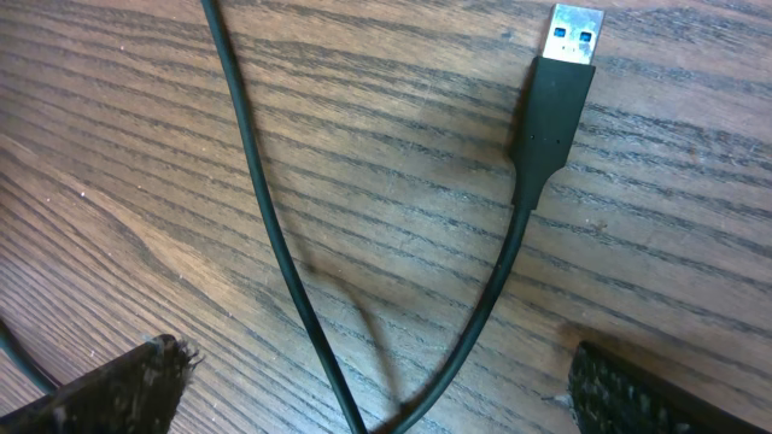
**Determine, in the wrist camera frame, whether the TCP must shift up or down to point straight at the silver USB plug @ x=577, y=22.
Options: up | down**
up

**To grab the silver USB plug @ x=577, y=22, do I steer left or right?
Options: left | right**
right

**Looking at this photo, what's the depth of the silver USB plug @ x=577, y=22?
Options: 3.0 centimetres | 17.3 centimetres | 5.4 centimetres | 9.7 centimetres**
9.7 centimetres

